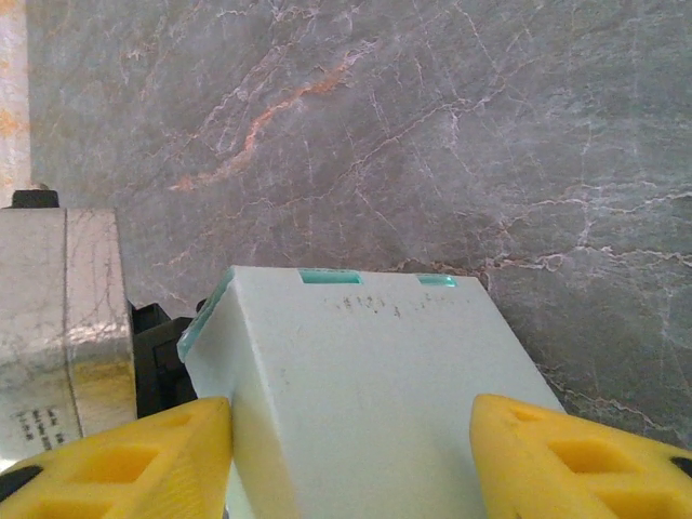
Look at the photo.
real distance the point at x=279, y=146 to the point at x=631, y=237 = 16.9cm.
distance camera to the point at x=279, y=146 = 22.9cm.
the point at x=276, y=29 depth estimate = 22.4cm.
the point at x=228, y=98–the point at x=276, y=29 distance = 5.2cm.
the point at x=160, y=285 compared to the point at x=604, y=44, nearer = The point at x=604, y=44.
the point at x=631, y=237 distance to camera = 12.9cm.
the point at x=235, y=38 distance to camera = 24.7cm.
